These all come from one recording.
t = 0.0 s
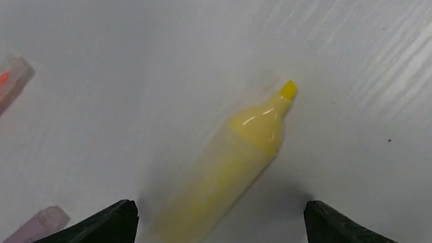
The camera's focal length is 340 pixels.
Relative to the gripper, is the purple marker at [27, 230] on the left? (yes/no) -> Yes
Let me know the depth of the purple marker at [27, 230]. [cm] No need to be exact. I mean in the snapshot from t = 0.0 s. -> About 17 centimeters
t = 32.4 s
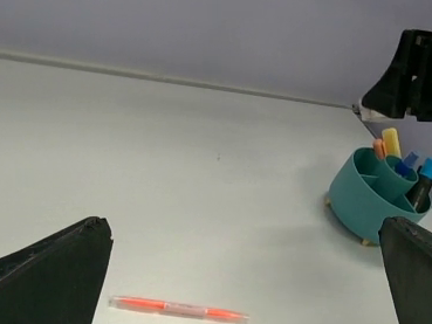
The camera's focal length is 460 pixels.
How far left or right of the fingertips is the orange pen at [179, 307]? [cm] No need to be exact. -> 8 centimeters to the left
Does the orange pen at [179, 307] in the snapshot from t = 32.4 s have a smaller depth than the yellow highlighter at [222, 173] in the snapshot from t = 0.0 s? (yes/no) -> No
